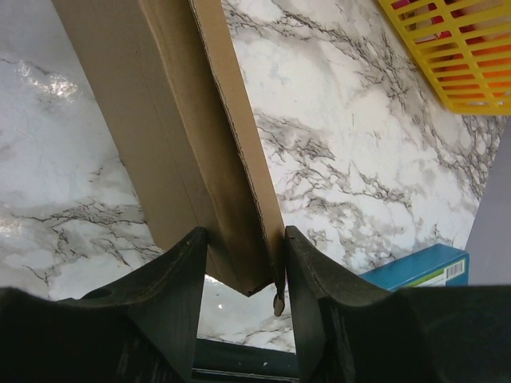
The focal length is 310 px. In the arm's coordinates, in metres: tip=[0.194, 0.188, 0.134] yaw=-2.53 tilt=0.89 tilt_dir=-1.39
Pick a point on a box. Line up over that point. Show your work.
Box: at (176, 109)
Spot straight below the gripper: (244, 234)
Error right in the image: about -0.033 m
Error up in the image: about 0.055 m
Image right, in the arm's axes = (cos(yaw), sin(yaw)) = (cos(-2.53), sin(-2.53)) = (-0.819, -0.574)
Image up, in the arm's axes = (-sin(yaw), cos(yaw)) = (0.574, -0.819)
Move = error right * image right + error up * image up = -0.033 * (-0.819, -0.574) + 0.055 * (0.574, -0.819) = (0.059, -0.026) m
Goal = tip + move = (0.194, 0.188) + (0.059, -0.026) = (0.253, 0.162) m
Length of the move = sqrt(0.059^2 + (-0.026)^2) = 0.064 m
Lined up to begin with (within 0.02 m)? 0.064 >= 0.02, so no
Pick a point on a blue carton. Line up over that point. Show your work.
Blue carton: at (441, 265)
Spot straight below the gripper: (244, 234)
Error right in the image: about 0.301 m
Error up in the image: about -0.089 m
Image right, in the arm's axes = (cos(yaw), sin(yaw)) = (cos(-2.53), sin(-2.53)) = (-0.819, -0.574)
Image up, in the arm's axes = (-sin(yaw), cos(yaw)) = (0.574, -0.819)
Move = error right * image right + error up * image up = 0.301 * (-0.819, -0.574) + (-0.089) * (0.574, -0.819) = (-0.298, -0.100) m
Goal = tip + move = (0.194, 0.188) + (-0.298, -0.100) = (-0.104, 0.088) m
Length of the move = sqrt((-0.298)^2 + (-0.100)^2) = 0.314 m
Lined up to begin with (within 0.02 m)? 0.314 >= 0.02, so no
